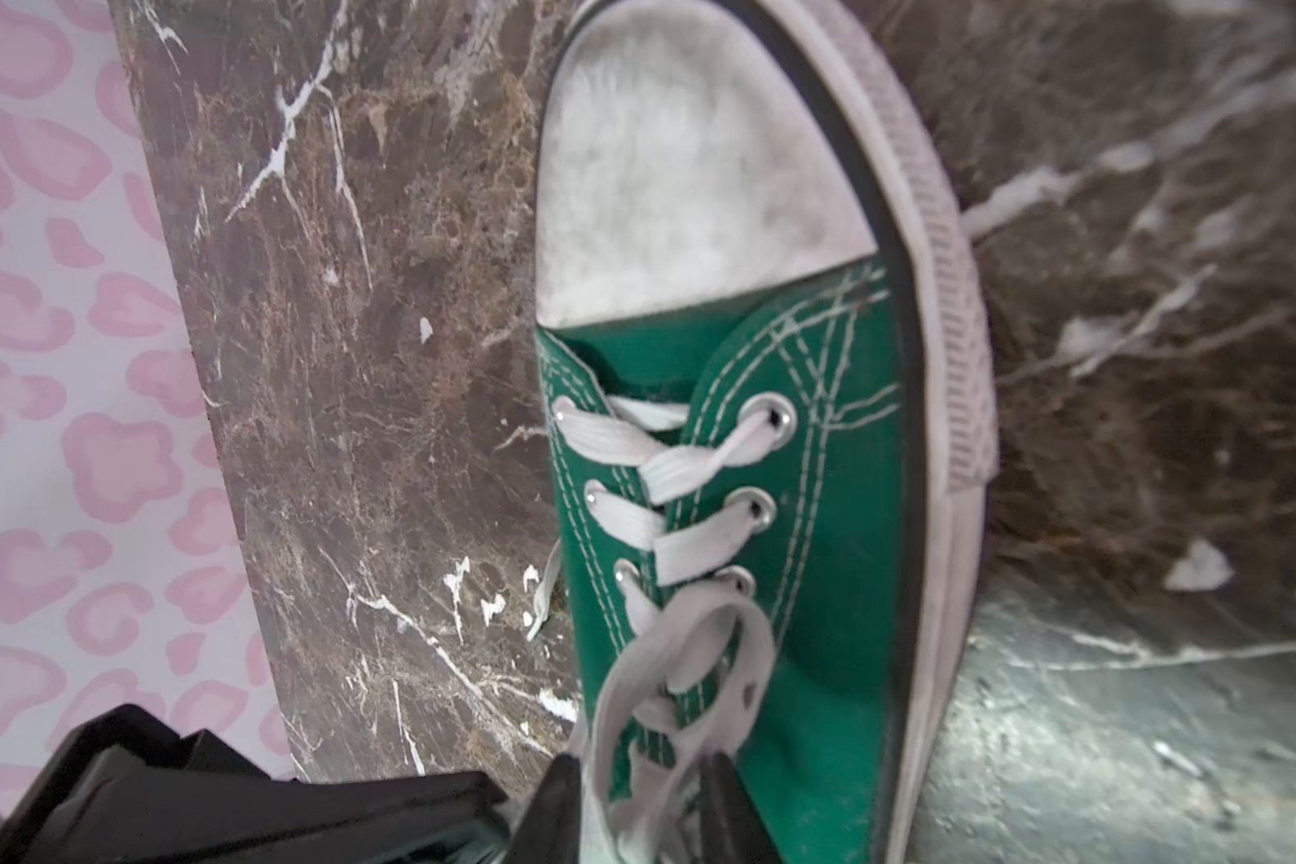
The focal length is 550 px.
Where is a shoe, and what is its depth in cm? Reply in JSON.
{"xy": [764, 343], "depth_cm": 8.8}
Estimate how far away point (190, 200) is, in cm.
37.7
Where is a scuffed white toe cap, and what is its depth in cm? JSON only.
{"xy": [698, 200], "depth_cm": 8.7}
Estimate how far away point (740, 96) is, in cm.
8.1
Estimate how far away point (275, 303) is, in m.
0.32
